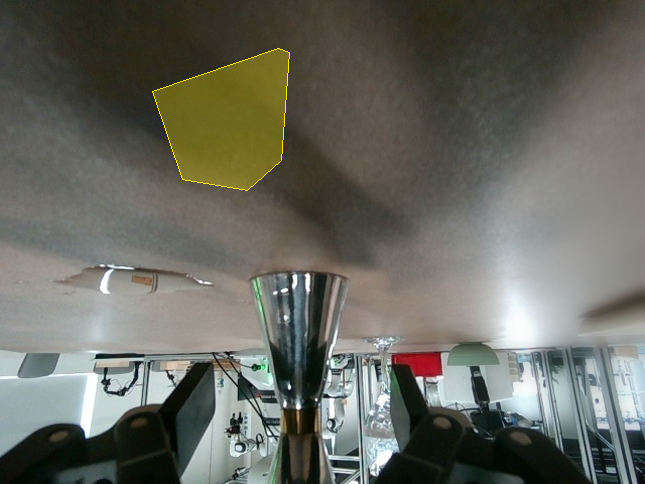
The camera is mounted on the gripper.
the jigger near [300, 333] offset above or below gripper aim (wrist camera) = up: 3.3 cm
